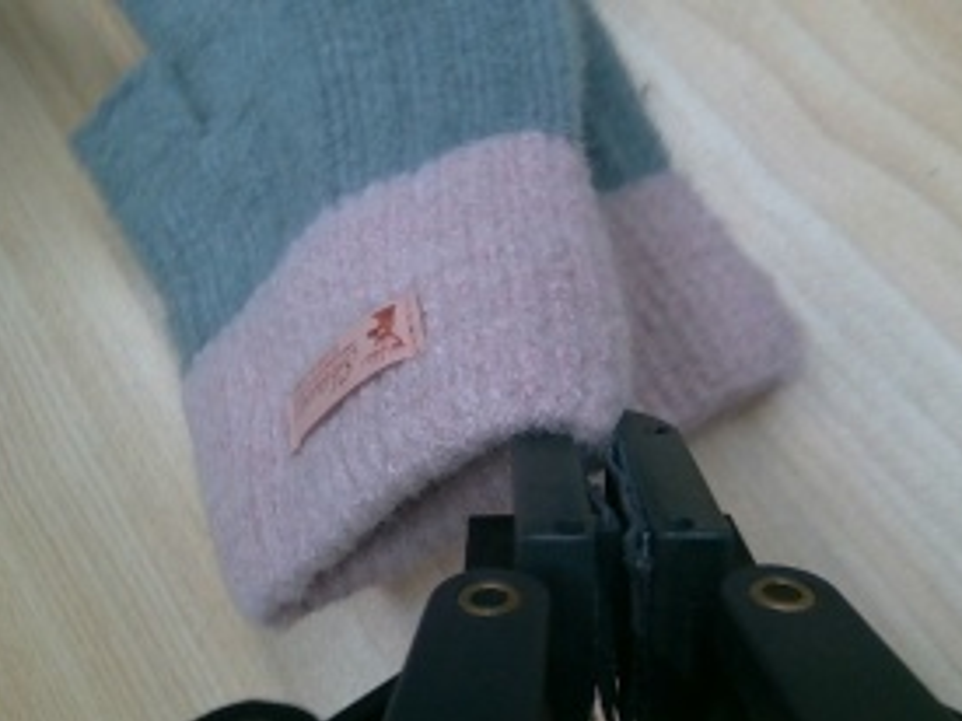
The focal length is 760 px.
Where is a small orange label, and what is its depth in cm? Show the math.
Pixel: (358, 369)
Edges: (289, 418), (422, 310)
Size in the image = sqrt((422 - 289)**2 + (418 - 310)**2) = 171 px
True size ~ 3.1 cm
Depth = focal length * true size / size in the image = 760 * 3.1 / 171 = 13.8 cm
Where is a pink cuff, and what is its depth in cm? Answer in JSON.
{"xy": [453, 330], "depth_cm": 12.3}
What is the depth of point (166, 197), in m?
0.172
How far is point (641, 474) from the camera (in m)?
0.087
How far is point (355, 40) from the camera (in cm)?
14.5
